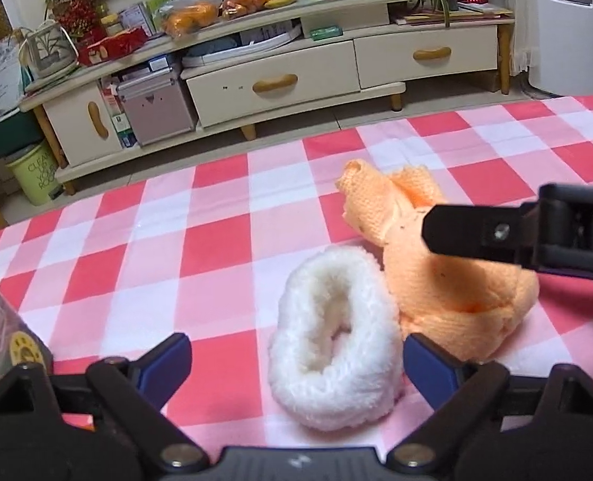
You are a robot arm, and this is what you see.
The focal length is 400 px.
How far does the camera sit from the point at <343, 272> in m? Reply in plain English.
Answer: The picture puts the point at <343, 272> at a depth of 0.169 metres.
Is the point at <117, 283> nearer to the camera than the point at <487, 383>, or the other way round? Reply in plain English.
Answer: For the point at <487, 383> versus the point at <117, 283>, closer to the camera is the point at <487, 383>.
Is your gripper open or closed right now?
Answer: It's open.
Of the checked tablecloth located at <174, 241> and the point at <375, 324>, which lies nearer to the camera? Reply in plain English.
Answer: Of the checked tablecloth located at <174, 241> and the point at <375, 324>, the lower depth value goes to the point at <375, 324>.
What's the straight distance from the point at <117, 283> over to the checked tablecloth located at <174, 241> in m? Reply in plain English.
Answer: In the real scene, the point at <117, 283> and the checked tablecloth located at <174, 241> are separated by 0.053 metres, point to point.
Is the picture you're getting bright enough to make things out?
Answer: Yes, the scene is well lit and the objects on the table are easy to make out.
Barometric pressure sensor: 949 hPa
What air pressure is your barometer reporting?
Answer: The barometer is reporting 949 hPa.
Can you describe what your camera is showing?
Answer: A fluffy white ring-shaped item and an orange cloth-like item sit on a checked tablecloth in front of the gripper, with a low cabinet with drawers in the background.
